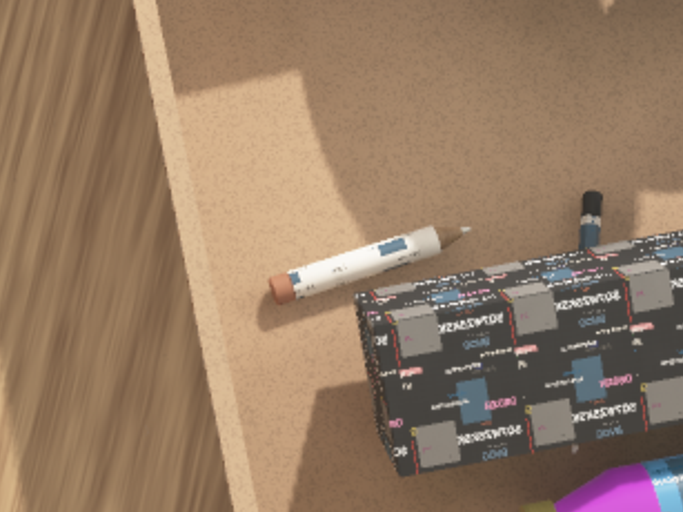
I'm trying to tell which is farther from the camera, the spot at [468, 10] or the spot at [637, 350].
spot at [468, 10]
Quick one: depth of the spot at [499, 417] in meters? Just the number.
0.859
The spot at [539, 152] and the spot at [637, 350]: distance in meters? Just the number.
0.146
Estimate depth: the spot at [279, 477]. Use meters. Just the number.
0.919
From where this photo was taken, how far away is the spot at [279, 499] in meters? Just the number.
0.916
